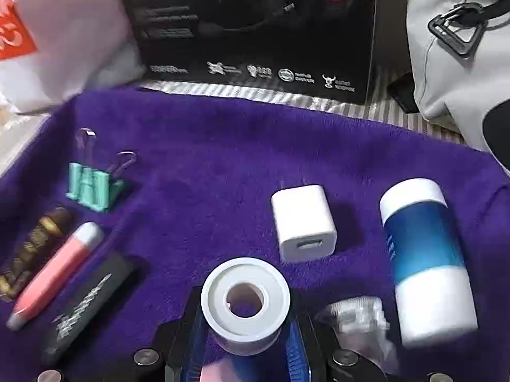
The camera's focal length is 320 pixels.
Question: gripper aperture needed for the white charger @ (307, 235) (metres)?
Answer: 0.026 m.

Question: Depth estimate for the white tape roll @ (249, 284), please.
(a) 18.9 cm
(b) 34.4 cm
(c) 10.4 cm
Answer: (c)

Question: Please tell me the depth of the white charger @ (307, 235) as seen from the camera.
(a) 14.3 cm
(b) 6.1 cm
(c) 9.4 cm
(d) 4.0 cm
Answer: (a)

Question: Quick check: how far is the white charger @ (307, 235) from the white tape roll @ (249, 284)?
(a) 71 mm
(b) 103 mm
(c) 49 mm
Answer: (c)

